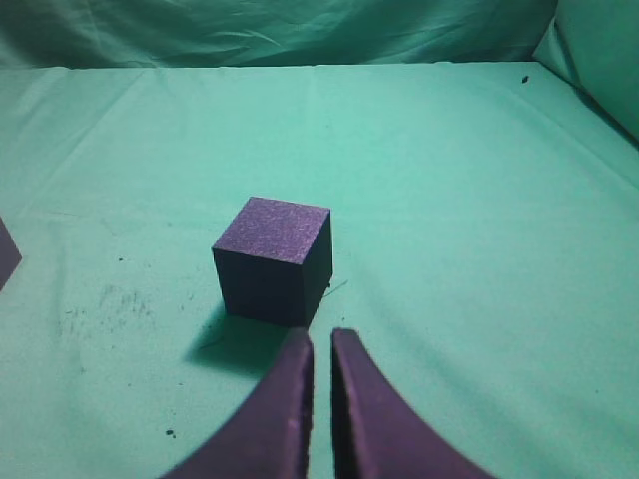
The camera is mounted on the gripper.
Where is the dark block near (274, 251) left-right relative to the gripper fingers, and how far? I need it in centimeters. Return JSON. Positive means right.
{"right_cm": -2.1}
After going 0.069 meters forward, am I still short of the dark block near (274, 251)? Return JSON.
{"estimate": true}
